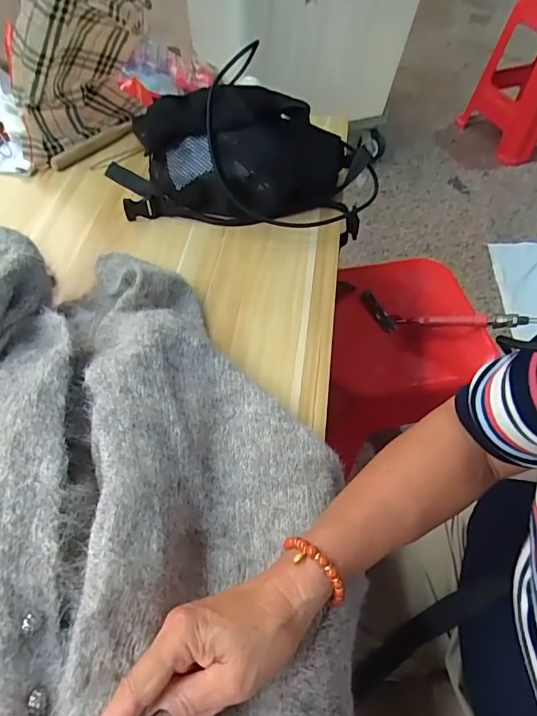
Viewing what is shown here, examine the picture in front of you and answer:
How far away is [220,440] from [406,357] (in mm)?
461

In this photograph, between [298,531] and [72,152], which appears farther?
[72,152]

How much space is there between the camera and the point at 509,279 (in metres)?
1.63

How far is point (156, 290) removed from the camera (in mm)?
501

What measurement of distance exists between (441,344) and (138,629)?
676mm

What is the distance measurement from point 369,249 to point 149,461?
4.773 feet

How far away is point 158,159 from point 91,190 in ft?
0.41

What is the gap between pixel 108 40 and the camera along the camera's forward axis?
28.42 inches

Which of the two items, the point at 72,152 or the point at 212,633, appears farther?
the point at 72,152

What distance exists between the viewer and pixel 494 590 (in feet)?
1.26

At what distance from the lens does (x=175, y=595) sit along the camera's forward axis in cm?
31.7

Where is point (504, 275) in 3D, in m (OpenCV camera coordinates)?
(0.804, -0.278, 1.619)

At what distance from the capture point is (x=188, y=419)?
39.7cm

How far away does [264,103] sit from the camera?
0.59 metres

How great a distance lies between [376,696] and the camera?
42.9 cm

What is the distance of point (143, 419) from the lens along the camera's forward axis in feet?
1.20

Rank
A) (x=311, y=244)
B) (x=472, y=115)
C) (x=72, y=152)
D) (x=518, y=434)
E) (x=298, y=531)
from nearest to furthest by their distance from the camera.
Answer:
1. (x=518, y=434)
2. (x=298, y=531)
3. (x=311, y=244)
4. (x=72, y=152)
5. (x=472, y=115)

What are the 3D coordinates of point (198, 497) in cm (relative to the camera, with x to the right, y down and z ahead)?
(-5.9, 11.7, 37.2)

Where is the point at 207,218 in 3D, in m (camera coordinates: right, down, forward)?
(-0.085, -0.191, 0.647)

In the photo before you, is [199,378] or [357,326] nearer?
[199,378]

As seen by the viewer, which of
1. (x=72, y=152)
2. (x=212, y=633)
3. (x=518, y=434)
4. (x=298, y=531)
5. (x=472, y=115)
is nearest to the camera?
(x=212, y=633)

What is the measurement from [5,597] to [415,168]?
85.05 inches

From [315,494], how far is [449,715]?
0.835 ft
